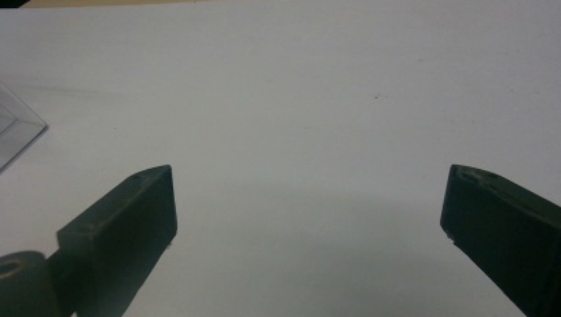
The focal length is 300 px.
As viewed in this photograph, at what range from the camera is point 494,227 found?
0.247ft

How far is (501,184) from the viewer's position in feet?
0.254

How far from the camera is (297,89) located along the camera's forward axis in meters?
0.237

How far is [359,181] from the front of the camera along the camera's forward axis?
7.00 inches

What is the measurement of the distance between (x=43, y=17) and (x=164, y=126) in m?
0.380

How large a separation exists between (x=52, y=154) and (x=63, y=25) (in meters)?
0.272

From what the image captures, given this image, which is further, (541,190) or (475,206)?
(541,190)

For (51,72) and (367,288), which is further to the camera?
(51,72)

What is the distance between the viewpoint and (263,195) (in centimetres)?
18.3

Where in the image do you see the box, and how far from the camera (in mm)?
(8, 139), 264 mm

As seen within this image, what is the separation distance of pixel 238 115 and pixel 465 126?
0.156 meters

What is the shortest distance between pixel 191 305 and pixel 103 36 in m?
0.354

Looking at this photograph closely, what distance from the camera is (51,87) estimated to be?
309 millimetres

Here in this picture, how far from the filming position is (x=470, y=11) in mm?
261

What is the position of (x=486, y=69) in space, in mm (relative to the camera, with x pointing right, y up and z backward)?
(150, 65, -217)

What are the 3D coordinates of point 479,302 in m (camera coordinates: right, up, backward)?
(0.088, -0.064, -0.131)

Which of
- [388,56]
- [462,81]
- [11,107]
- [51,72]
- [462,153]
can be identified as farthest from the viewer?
[51,72]

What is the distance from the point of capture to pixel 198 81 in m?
0.267
